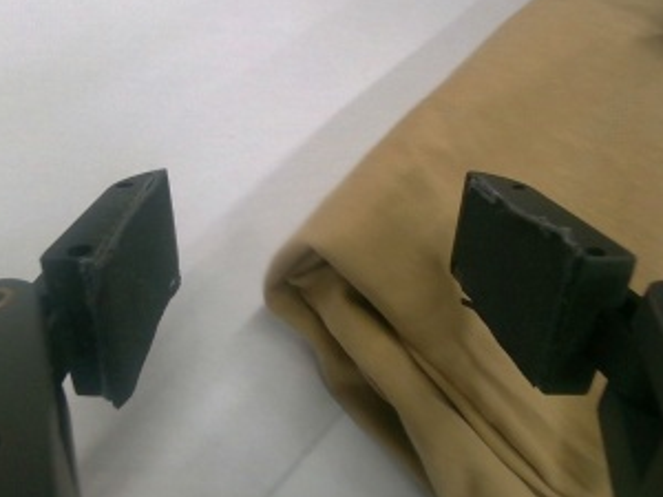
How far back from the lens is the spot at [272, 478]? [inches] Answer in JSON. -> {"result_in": 4.6}
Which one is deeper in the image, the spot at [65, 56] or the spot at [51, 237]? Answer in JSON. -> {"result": "spot at [65, 56]"}
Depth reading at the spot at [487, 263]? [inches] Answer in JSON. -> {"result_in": 3.7}
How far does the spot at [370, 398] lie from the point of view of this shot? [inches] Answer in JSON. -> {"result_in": 5.0}
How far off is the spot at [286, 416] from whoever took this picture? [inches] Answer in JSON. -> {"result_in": 4.9}
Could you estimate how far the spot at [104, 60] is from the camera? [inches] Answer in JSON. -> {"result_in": 5.9}
